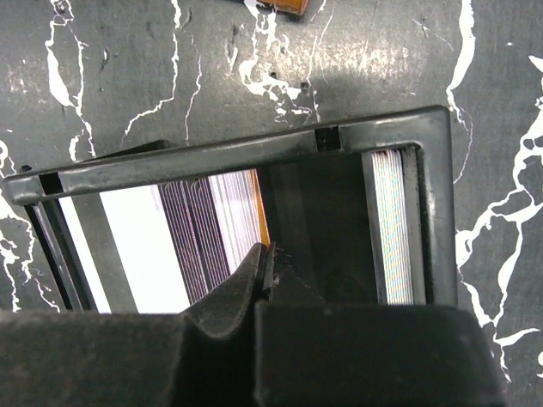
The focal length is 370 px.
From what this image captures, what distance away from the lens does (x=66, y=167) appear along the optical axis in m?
0.123

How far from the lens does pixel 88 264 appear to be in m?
0.171

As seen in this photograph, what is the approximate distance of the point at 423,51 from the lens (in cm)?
16.8

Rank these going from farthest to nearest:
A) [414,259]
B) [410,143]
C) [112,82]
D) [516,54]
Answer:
1. [112,82]
2. [516,54]
3. [414,259]
4. [410,143]

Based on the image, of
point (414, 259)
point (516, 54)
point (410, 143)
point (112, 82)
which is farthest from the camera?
point (112, 82)

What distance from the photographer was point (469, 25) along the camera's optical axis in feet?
0.532

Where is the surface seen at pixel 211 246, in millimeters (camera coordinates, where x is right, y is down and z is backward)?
(-26, 19, -167)

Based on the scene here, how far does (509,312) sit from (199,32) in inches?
8.60

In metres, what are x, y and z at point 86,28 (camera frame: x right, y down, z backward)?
(-0.089, -0.084, -0.183)

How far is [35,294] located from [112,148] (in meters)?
0.108

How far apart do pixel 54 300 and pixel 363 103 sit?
0.213 m

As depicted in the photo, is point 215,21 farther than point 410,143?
Yes

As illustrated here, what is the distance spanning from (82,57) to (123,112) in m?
0.032

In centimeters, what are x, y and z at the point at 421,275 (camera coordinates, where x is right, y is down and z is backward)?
(5.1, 2.4, -12.4)

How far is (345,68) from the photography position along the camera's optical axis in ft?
0.570

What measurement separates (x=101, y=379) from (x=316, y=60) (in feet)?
0.554

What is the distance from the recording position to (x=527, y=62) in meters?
0.164

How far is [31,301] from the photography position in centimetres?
23.2

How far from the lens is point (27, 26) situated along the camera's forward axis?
18.6 centimetres

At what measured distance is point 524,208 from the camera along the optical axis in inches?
7.15

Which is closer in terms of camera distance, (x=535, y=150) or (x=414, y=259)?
(x=414, y=259)

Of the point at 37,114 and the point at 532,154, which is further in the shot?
the point at 37,114

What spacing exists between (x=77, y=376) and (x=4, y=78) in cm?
21.7
